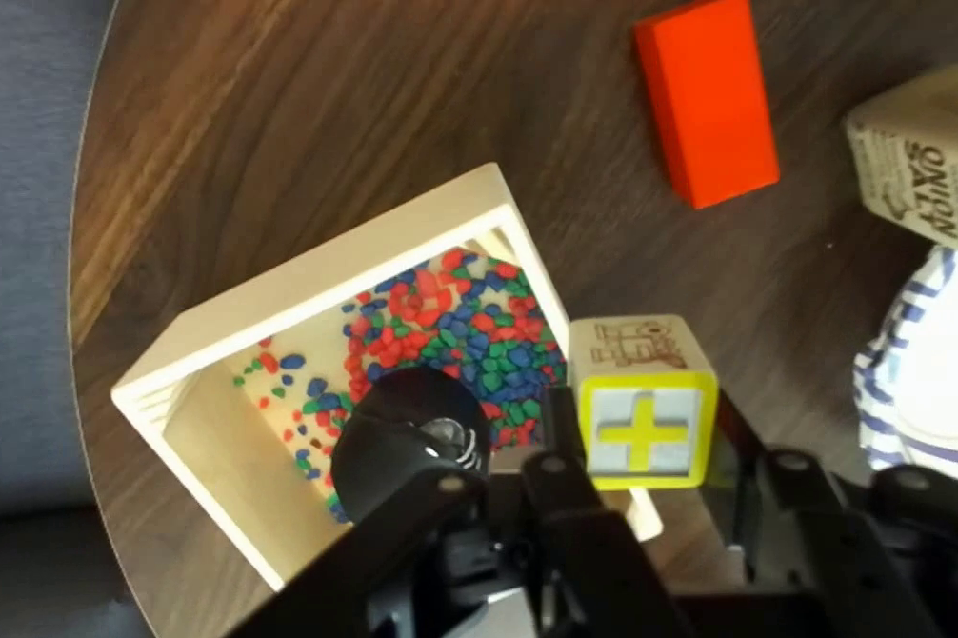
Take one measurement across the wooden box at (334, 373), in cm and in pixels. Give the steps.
Physical span ≈ 13.3 cm
Edges: (184, 485), (527, 231)
Apparent span = √((527 − 184)² + (485 − 231)²) = 427 px
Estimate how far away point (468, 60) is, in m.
0.23
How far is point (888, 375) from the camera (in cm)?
24.8
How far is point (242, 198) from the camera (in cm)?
24.4
